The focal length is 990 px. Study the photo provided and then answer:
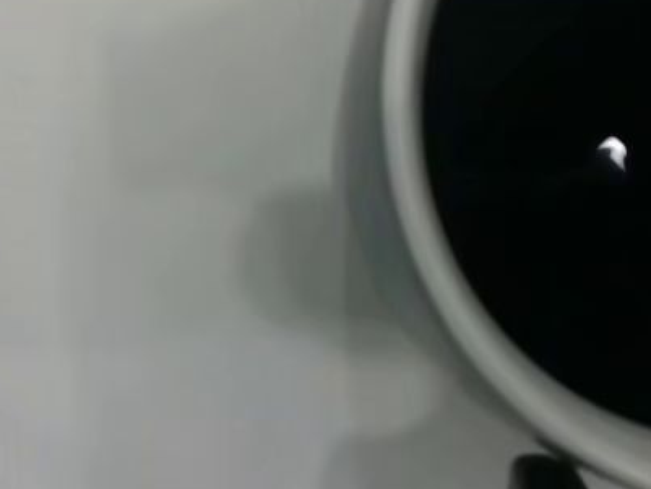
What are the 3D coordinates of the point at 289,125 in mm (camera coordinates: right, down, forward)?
(-7, -24, 200)

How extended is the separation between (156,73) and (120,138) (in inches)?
0.58

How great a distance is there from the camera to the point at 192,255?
203 millimetres

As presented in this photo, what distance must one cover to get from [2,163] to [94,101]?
0.076 feet

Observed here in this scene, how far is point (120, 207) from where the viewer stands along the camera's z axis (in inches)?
8.04

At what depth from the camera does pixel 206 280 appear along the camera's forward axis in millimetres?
203

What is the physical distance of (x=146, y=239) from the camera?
0.204 metres

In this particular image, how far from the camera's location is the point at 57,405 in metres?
0.206

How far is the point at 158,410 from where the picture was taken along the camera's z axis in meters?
0.204

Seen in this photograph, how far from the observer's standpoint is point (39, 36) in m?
0.205

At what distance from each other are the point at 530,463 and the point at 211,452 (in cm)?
9.9

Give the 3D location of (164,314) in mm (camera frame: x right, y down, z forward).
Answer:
(-33, 14, 204)

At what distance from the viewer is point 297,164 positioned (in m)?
0.200

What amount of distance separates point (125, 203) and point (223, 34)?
0.128 feet

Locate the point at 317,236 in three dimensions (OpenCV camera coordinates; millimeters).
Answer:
(-2, -2, 200)

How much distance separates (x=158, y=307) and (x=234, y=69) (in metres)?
0.051

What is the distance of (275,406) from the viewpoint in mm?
202

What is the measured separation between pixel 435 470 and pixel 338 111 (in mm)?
75
